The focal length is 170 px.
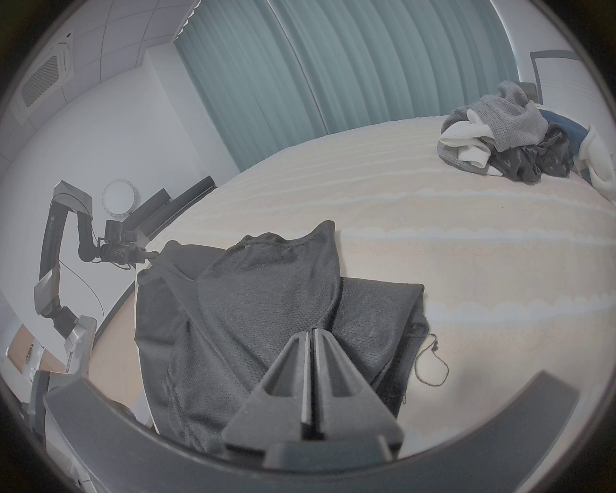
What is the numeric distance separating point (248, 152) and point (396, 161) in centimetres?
226.1

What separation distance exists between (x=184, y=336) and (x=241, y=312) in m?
0.076

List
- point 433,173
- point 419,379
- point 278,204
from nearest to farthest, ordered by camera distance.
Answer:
point 419,379
point 433,173
point 278,204

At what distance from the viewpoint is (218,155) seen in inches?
79.88

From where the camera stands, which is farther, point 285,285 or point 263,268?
point 263,268

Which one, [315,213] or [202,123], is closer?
[315,213]

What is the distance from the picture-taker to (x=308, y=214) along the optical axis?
0.814ft

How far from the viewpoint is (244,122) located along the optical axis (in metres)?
1.649

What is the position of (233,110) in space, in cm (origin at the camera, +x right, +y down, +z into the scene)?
(-91.0, -165.3, 157.1)

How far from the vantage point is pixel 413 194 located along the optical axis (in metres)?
0.187

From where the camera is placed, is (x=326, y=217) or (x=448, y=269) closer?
(x=448, y=269)

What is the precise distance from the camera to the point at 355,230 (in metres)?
0.179

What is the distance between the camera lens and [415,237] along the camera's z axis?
138 mm

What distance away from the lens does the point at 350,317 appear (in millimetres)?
100

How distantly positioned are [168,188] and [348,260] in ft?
8.254

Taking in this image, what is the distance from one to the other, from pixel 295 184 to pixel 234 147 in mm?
2300

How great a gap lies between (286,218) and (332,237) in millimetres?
125

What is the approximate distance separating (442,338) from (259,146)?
2.319 meters

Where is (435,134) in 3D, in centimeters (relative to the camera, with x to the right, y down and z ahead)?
(37.8, -33.2, 35.8)

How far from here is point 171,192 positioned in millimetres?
1729

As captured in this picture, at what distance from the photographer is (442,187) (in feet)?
0.570

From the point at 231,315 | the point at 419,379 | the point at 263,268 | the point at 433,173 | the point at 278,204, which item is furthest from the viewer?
the point at 278,204

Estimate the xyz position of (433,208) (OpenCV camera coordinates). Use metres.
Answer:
(0.139, -0.043, 0.155)
